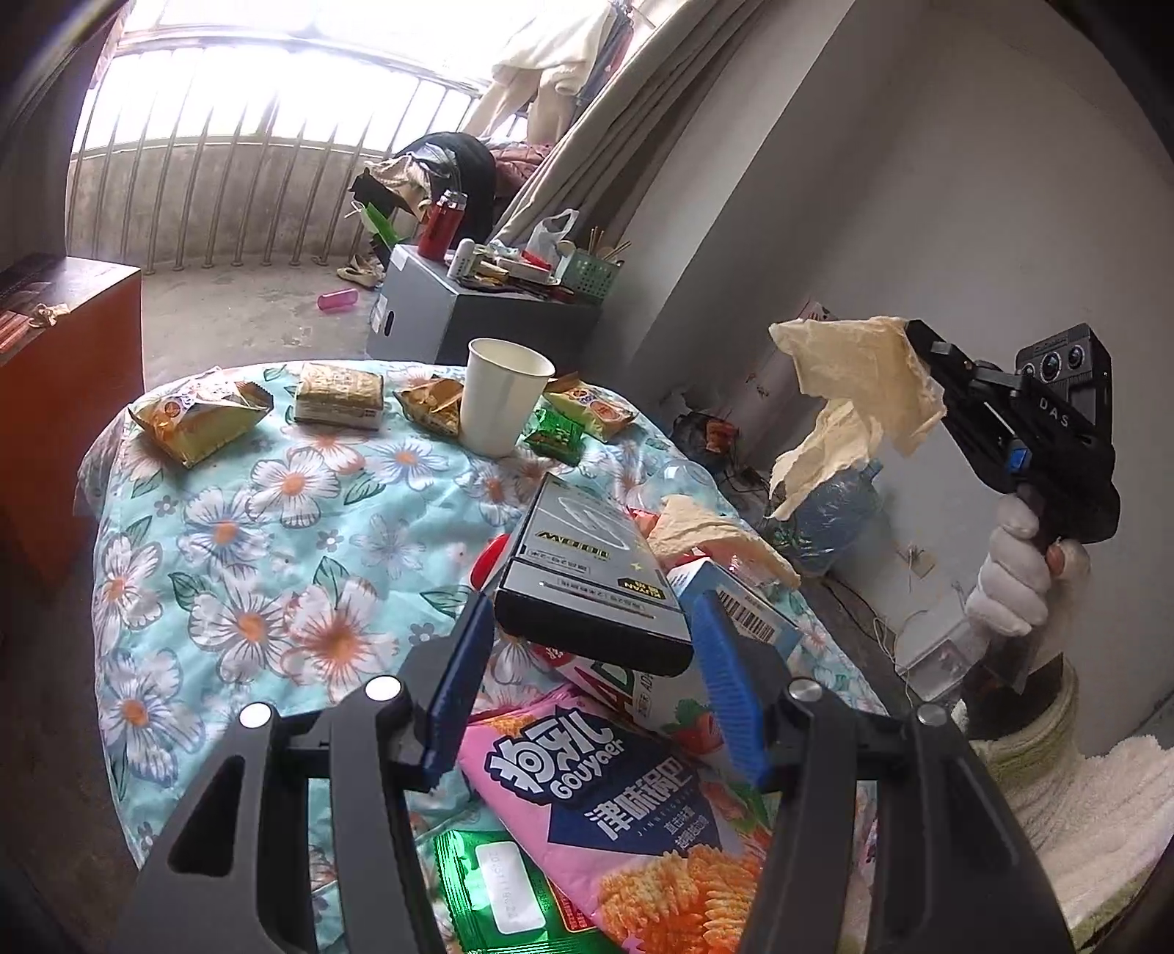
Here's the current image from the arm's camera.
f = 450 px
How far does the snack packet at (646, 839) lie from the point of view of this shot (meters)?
Around 0.153 meters.
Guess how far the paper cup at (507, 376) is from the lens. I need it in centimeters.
It's roughly 32.7 centimeters from the lens.
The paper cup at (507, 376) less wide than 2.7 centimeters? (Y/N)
N
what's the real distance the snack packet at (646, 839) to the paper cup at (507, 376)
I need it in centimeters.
Roughly 30.8 centimeters in a straight line.
